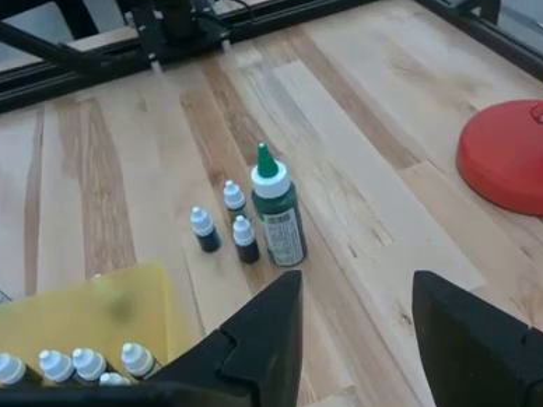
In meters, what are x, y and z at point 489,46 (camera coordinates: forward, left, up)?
(0.579, -0.289, 0.208)

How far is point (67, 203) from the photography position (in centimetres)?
50.8

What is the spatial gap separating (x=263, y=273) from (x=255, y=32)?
1.492ft

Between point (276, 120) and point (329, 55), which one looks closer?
point (276, 120)

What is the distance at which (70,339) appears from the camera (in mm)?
353

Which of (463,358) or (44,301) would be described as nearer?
(463,358)

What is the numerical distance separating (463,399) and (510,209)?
0.363m

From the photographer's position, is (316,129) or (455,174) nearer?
(455,174)

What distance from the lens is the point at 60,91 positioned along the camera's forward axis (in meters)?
0.678

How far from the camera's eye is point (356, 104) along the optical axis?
54.2cm

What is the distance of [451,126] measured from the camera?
48.4 cm

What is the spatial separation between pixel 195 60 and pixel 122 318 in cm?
44.9

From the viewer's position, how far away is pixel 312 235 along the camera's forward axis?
16.25 inches

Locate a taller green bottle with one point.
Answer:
(276,214)

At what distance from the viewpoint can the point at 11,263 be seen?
0.458 metres

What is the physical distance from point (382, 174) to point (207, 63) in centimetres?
35.1

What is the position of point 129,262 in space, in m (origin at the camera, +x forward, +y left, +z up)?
(0.432, 0.129, -0.054)

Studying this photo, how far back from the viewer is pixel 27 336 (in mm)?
344
